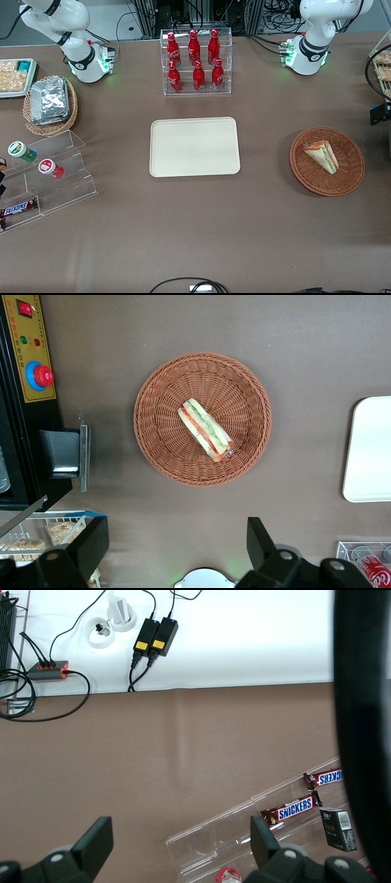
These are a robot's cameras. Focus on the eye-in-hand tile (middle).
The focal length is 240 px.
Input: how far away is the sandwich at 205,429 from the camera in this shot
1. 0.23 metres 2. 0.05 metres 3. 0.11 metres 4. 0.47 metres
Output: 4.
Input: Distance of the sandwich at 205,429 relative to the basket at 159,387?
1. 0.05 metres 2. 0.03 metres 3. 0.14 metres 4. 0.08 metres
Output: 3.
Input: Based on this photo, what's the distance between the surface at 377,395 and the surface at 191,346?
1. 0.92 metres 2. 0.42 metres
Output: 2.
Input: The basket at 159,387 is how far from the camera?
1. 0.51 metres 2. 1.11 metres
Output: 1.
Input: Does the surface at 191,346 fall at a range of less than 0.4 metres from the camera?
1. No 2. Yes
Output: 1.
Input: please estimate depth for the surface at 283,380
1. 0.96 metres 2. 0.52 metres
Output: 2.
